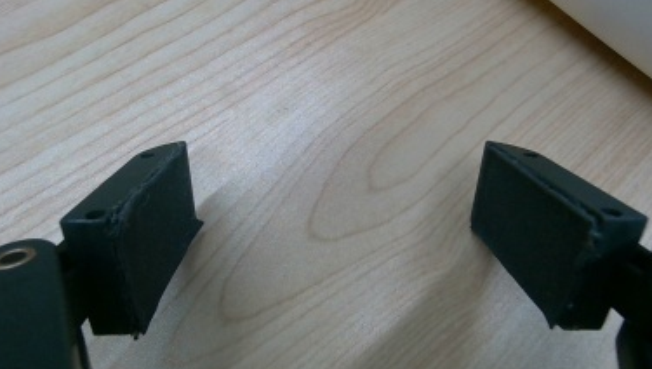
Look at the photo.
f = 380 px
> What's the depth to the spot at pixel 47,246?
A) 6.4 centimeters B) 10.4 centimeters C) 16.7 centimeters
A
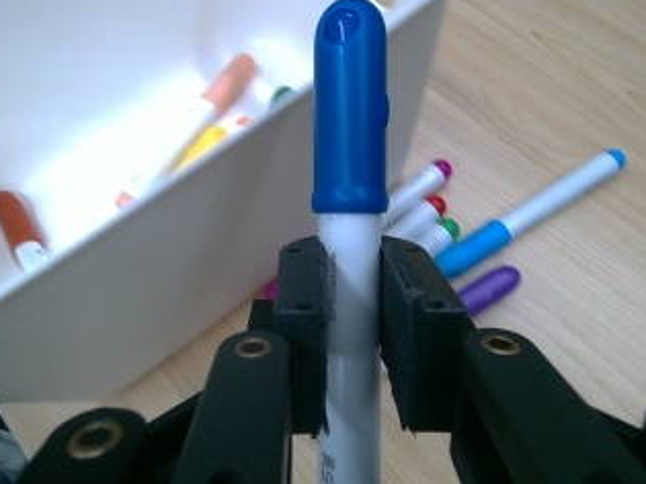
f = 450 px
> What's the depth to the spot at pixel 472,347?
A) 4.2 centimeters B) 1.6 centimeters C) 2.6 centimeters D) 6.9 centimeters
D
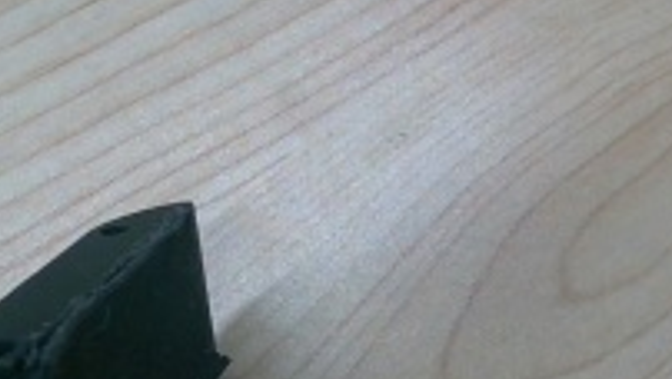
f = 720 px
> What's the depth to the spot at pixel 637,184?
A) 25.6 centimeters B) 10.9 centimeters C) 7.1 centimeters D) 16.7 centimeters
B
